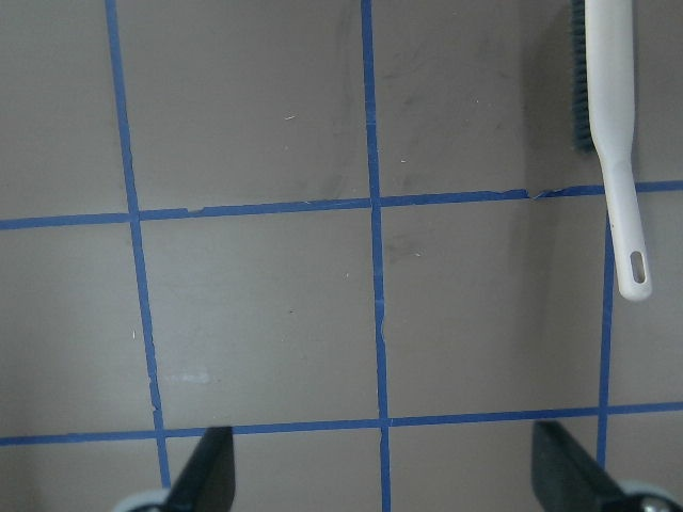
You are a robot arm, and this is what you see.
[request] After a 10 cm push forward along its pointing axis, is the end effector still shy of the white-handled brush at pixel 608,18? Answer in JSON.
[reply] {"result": true}
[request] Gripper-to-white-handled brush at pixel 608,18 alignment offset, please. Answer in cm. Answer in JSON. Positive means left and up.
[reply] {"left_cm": -20.8, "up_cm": 23.1}
